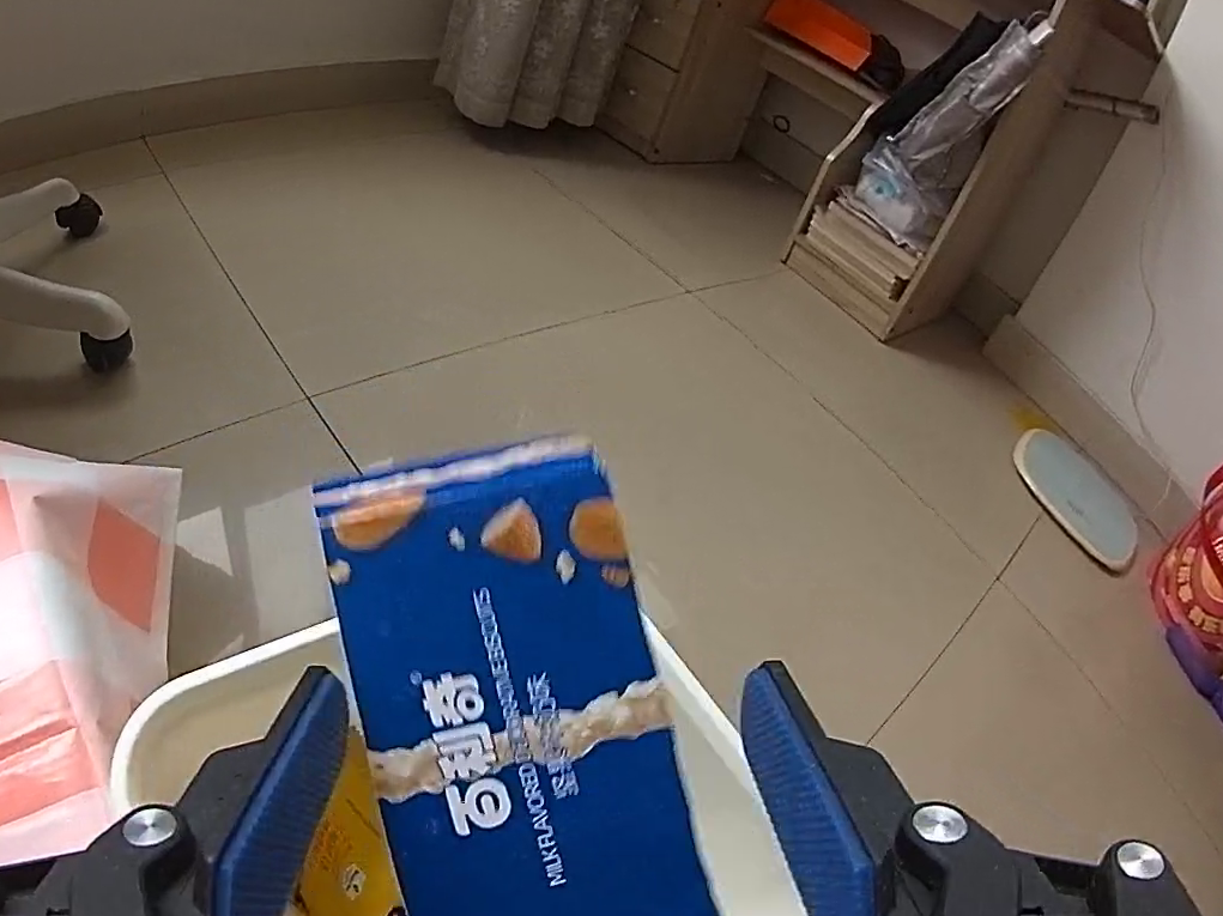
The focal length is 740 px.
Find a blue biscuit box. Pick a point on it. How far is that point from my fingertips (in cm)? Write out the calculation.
Where the fingertips would meet: at (544, 688), depth ~ 13.1 cm
Blue biscuit box: at (510, 699), depth ~ 11.0 cm
Ahead = object depth - fingertip depth = 11.0 - 13.1 = -2.1 cm
Right of the fingertips ~ -0.5 cm
Down from the fingertips ~ -0.4 cm
Distance = sqrt(ahead**2 + right**2 + down**2) = sqrt((-2.1)**2 + (-0.5)**2 + (-0.4)**2) = 2.2 cm
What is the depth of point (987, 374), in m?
1.167
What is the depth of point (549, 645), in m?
0.114
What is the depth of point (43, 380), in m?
0.640
